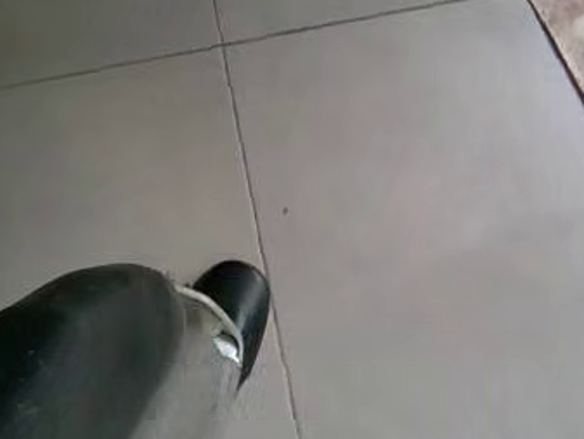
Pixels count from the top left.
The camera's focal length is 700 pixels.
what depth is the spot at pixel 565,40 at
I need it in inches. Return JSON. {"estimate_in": 26.3}
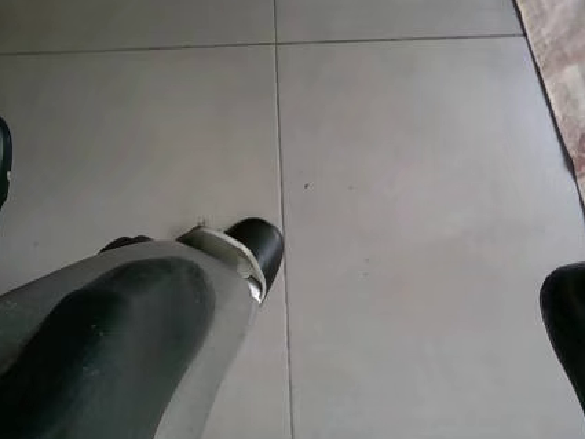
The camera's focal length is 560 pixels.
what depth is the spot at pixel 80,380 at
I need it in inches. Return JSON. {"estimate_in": 2.5}
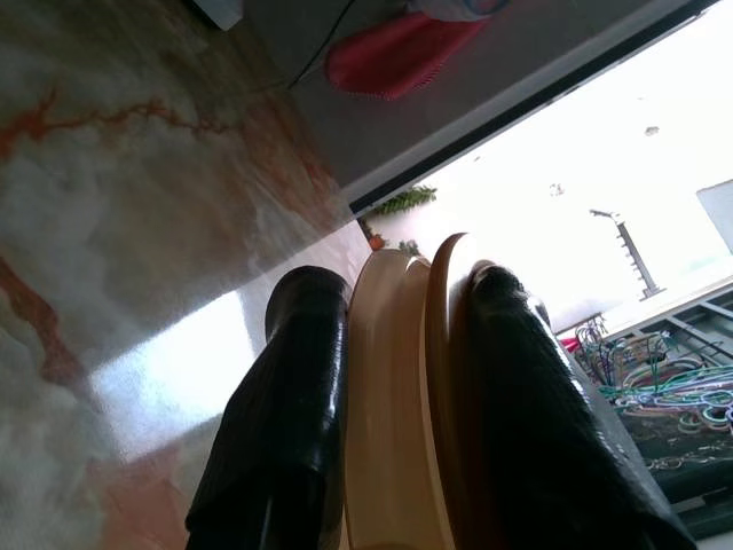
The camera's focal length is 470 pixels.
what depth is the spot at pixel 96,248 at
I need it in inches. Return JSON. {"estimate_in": 8.5}
